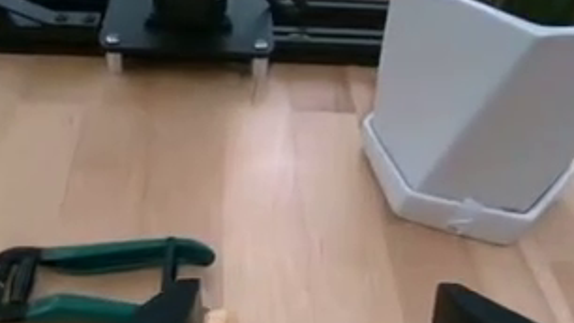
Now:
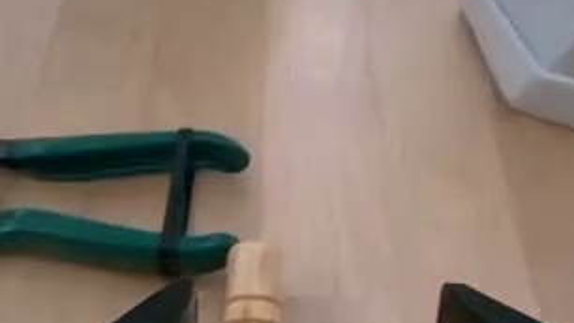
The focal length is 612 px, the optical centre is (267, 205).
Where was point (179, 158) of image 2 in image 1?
[168, 257]
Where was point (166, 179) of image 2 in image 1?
[158, 271]
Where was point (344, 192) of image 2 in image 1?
[280, 277]
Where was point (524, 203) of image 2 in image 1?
[403, 281]
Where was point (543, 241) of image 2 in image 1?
[415, 305]
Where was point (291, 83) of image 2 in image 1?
[243, 202]
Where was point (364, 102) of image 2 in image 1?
[294, 214]
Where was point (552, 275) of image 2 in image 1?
out of view
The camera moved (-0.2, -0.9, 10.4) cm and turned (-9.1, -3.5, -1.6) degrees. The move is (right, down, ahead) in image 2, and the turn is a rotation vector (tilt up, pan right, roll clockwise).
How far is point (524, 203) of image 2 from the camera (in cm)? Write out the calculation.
In image 1: (403, 281)
Lens distortion: small
With the camera's turn undone = (403, 281) rotated by (9.1, 3.5, 1.6) degrees = (441, 188)
Parallax in x = 441 - 524 = -83 px
Pixels from centre = 441 - 267 = 174 px
Depth = (focal length * move right - pixels from centre * move ahead) / parallax = (612 * (-0.2) - 174 * 10.4) / (-83) = (-122.4 - 1809.6) / (-83) = -1932 / (-83) = 23.3 cm
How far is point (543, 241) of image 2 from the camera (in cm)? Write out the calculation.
In image 1: (415, 305)
Lens distortion: small
With the camera's turn undone = (415, 305) rotated by (9.1, 3.5, 1.6) degrees = (451, 212)
Parallax in x = 451 - 543 = -92 px
Pixels from centre = 451 - 267 = 184 px
Depth = (focal length * move right - pixels from centre * move ahead) / parallax = (612 * (-0.2) - 184 * 10.4) / (-92) = (-122.4 - 1913.6) / (-92) = -2036 / (-92) = 22.1 cm
